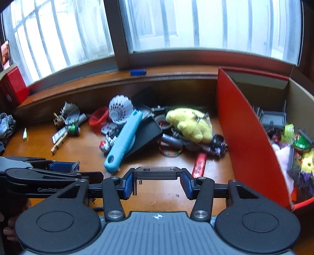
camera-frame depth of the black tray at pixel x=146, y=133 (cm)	29.9
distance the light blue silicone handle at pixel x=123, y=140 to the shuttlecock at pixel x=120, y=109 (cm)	8.9
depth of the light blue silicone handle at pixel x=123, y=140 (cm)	28.6
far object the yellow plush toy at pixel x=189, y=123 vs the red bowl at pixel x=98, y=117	red bowl
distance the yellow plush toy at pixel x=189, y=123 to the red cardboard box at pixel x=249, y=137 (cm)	11.2
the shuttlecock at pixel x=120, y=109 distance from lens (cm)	33.5
